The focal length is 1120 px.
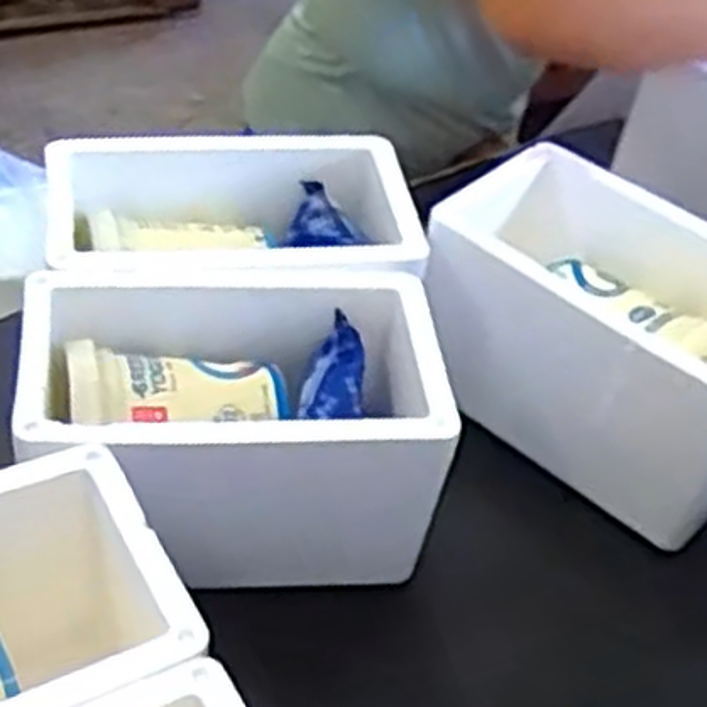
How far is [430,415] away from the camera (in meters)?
0.656

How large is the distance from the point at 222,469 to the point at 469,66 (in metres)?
0.617

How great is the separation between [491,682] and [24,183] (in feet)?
4.263

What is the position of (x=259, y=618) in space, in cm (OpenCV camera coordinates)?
(-6.1, 17.4, 72.8)

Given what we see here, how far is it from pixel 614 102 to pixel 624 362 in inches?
20.57

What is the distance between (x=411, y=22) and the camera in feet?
3.500

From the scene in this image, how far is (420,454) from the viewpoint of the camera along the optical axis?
650 millimetres

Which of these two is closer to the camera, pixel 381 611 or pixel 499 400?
pixel 381 611

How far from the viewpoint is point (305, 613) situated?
2.411 feet

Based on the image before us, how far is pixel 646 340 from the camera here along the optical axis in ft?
2.477

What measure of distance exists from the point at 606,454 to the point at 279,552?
0.246 metres

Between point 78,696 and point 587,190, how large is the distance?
53.9 centimetres

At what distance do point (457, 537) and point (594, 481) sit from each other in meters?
0.106

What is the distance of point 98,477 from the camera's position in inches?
23.42

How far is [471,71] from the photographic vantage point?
3.677 ft

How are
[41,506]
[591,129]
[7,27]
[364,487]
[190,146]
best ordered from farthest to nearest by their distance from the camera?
[7,27] → [591,129] → [190,146] → [364,487] → [41,506]

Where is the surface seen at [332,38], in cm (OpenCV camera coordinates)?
(-2.2, -30.3, 110.2)

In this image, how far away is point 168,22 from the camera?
2708 millimetres

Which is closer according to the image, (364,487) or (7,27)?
(364,487)

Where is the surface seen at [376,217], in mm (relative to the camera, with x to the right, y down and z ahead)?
(16, -100, 840)

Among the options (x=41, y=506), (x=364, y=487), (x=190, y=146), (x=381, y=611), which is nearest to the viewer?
(x=41, y=506)

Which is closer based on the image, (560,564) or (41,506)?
(41,506)

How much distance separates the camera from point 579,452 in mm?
816
